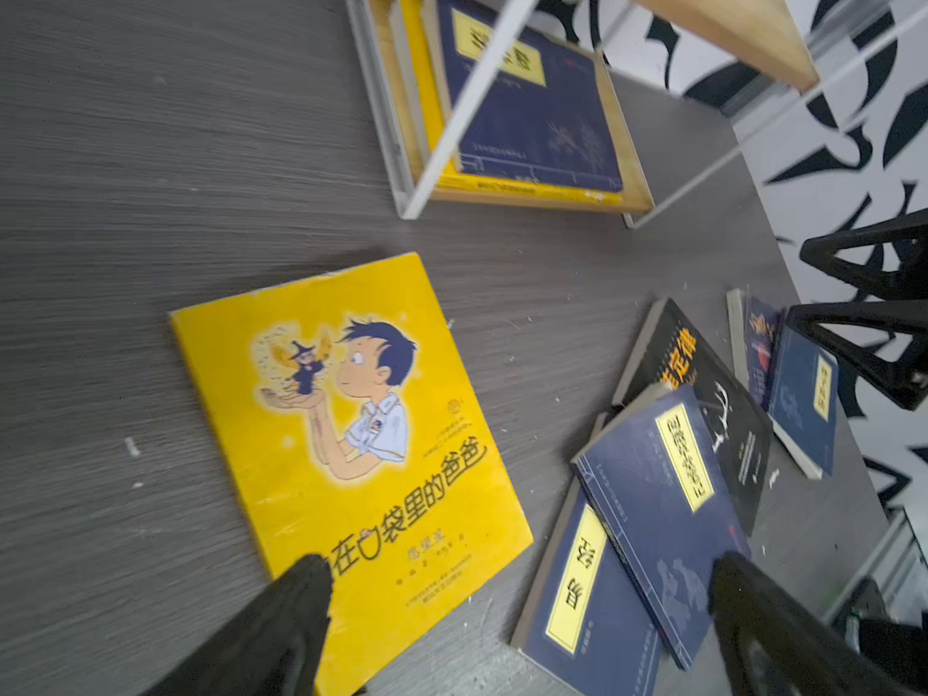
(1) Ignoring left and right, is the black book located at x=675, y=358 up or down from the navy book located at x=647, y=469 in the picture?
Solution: up
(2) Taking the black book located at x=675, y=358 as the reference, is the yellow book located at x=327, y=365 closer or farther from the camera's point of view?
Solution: closer
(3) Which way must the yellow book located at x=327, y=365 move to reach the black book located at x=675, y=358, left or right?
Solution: right
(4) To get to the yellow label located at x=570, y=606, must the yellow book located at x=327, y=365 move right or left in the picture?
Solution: right
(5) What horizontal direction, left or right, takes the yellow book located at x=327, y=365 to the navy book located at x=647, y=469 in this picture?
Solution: right
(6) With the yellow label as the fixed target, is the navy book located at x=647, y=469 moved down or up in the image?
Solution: down
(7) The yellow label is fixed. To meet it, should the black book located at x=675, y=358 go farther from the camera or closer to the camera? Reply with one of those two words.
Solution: closer
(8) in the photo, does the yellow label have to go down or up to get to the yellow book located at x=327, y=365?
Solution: up
